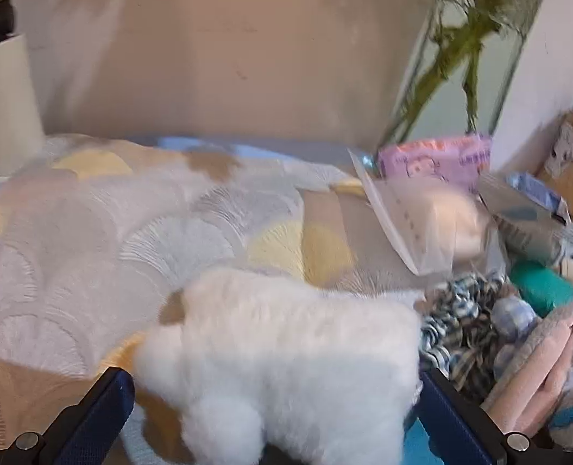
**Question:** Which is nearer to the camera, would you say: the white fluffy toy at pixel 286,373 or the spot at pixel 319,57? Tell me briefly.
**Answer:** Should be the white fluffy toy at pixel 286,373.

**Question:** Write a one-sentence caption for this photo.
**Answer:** A gripper reaches around a fluffy white toy on a patterned cloth, with a cluttered pile beside it.

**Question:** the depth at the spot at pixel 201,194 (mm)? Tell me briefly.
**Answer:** Maybe 196 millimeters.

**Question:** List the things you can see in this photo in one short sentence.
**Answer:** There is a white fluffy toy, a cloth with a scalloped pattern, a pink packet, green stems, a black and white patterned item, and a pile of other items on the right.

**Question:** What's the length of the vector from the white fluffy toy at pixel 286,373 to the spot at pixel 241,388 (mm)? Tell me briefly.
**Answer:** Just about 14 millimeters.

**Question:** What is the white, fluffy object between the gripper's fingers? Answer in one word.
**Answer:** Toy

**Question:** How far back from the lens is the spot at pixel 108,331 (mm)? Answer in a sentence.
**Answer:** I'd estimate 121 millimeters.

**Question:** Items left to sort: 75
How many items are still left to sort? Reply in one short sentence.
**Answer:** There are 75 items left to sort.

